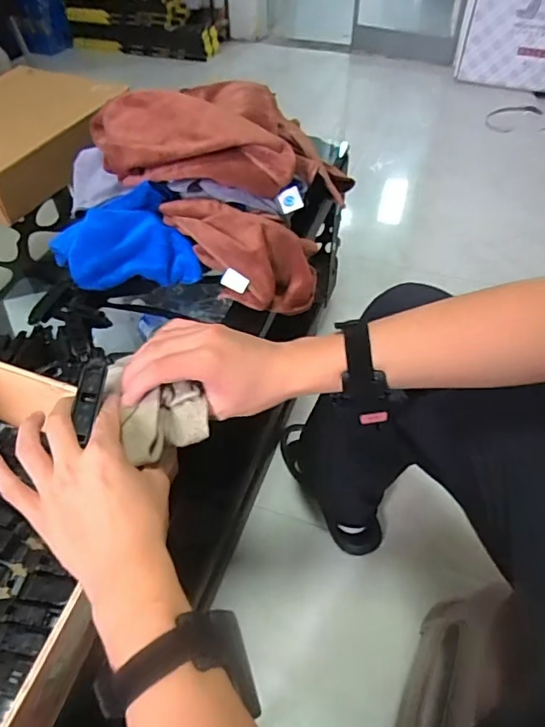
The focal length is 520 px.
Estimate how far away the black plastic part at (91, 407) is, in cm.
41.5
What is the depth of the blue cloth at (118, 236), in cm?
69.2
